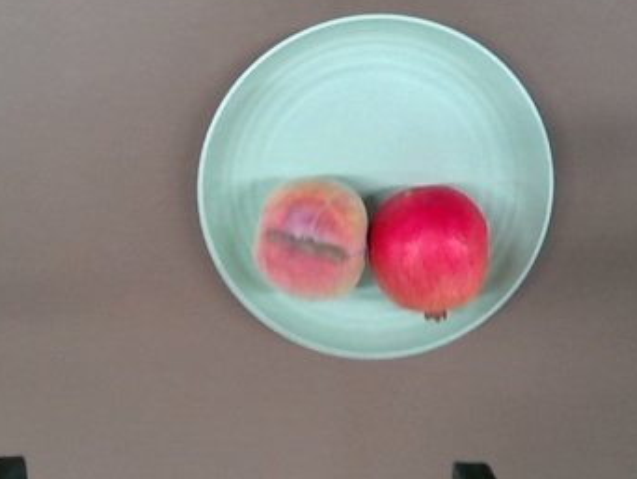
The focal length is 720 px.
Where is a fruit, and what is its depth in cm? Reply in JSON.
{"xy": [427, 241], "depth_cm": 42.0}
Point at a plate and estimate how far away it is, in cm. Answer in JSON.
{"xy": [386, 105], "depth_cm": 45.9}
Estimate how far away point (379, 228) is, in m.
0.442
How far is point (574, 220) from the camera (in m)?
0.477
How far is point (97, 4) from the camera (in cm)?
45.8
